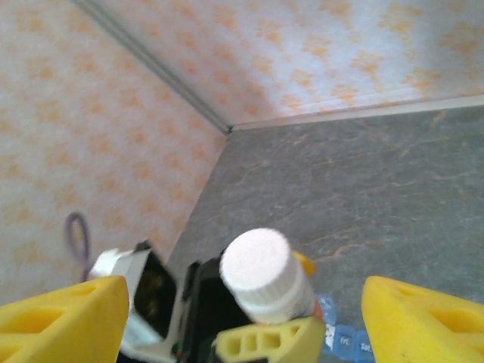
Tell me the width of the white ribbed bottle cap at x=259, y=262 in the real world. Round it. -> 4 centimetres.
